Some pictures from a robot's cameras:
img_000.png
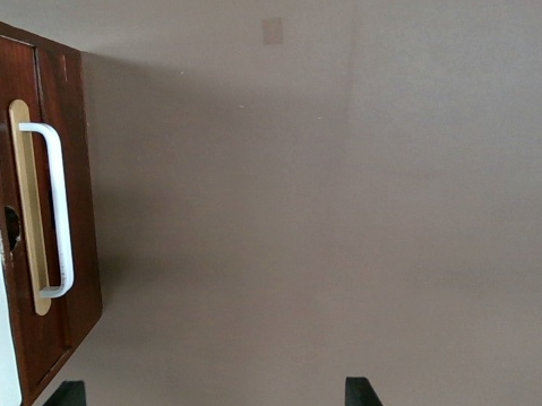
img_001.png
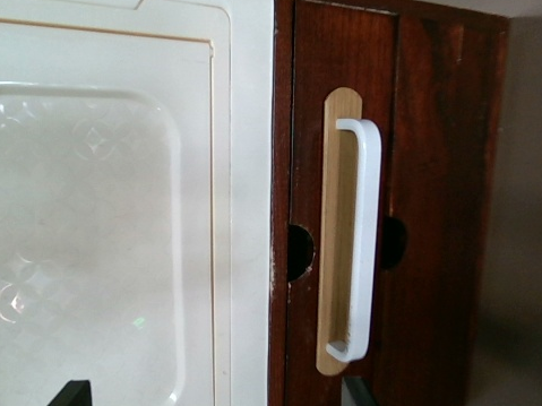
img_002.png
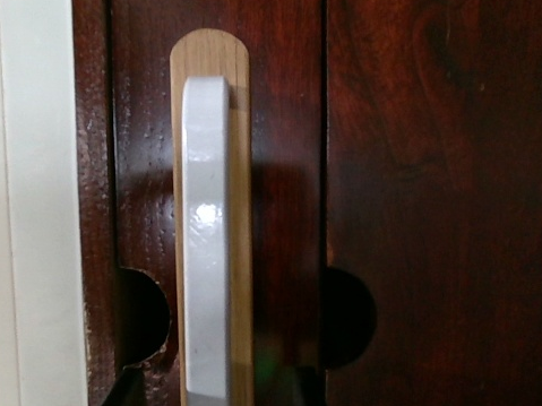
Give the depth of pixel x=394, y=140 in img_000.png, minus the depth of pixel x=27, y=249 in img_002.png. 38 cm.
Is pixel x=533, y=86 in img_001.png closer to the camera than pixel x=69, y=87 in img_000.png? Yes.
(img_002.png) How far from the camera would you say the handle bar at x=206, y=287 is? 13 cm.
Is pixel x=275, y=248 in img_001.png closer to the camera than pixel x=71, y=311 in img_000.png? Yes.
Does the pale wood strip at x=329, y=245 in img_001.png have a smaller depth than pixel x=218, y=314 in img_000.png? Yes.
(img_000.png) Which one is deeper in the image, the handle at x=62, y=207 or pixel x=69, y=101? Pixel x=69, y=101.
